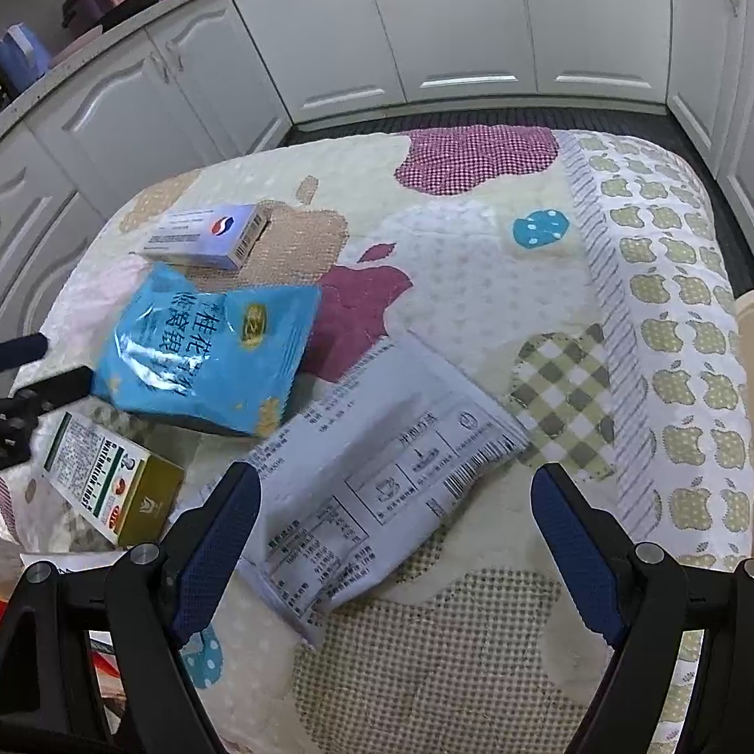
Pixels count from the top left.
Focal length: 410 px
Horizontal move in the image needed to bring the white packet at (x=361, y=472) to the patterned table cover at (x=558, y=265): right.
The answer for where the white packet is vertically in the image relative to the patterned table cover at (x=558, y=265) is down.
